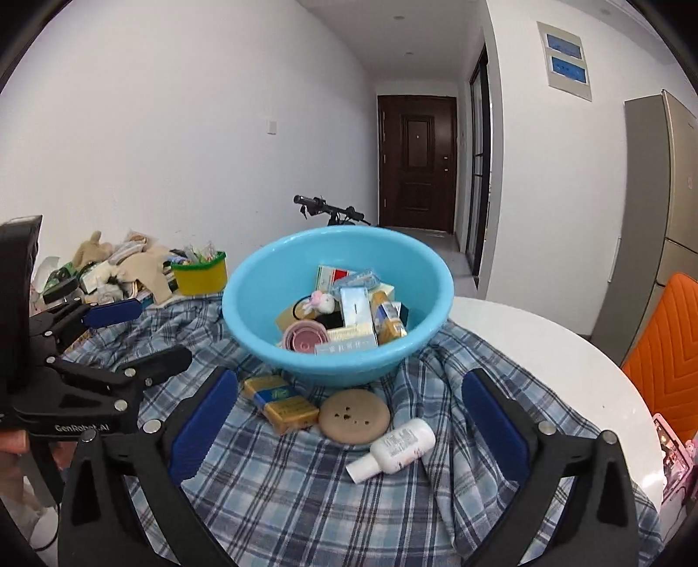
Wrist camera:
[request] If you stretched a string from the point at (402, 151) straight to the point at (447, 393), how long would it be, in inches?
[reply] 160.3
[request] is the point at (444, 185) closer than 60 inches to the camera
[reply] nope
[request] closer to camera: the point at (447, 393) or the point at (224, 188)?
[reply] point at (447, 393)
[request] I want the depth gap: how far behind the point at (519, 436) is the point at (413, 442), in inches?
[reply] 6.2
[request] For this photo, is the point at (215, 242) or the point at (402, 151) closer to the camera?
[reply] point at (215, 242)
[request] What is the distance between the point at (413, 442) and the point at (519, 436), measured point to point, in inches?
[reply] 7.3
